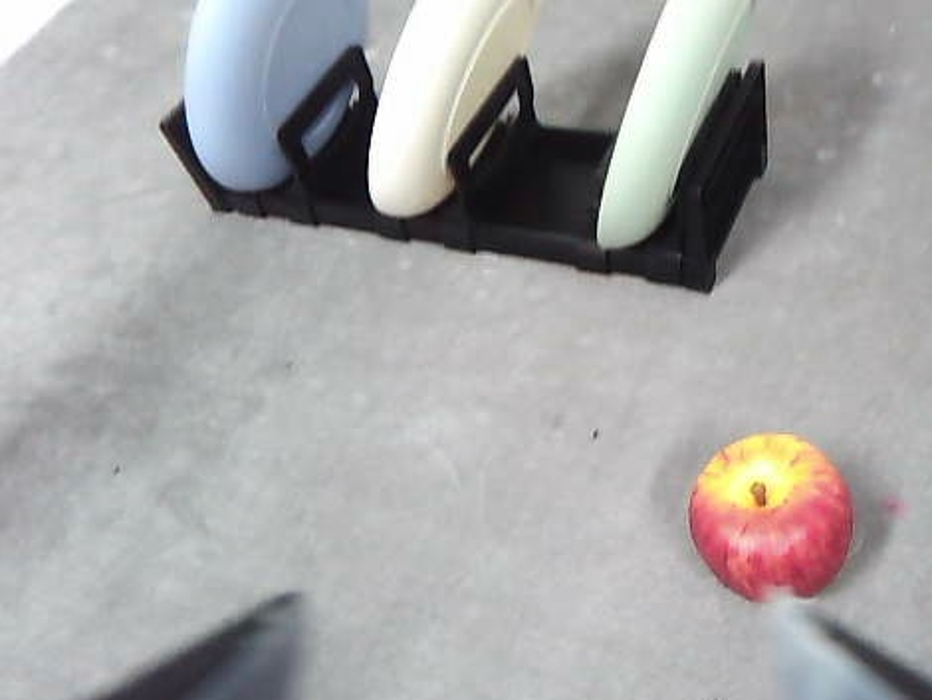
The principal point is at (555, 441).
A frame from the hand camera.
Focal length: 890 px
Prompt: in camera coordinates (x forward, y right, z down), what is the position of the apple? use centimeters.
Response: (38.7, 9.3, 2.7)

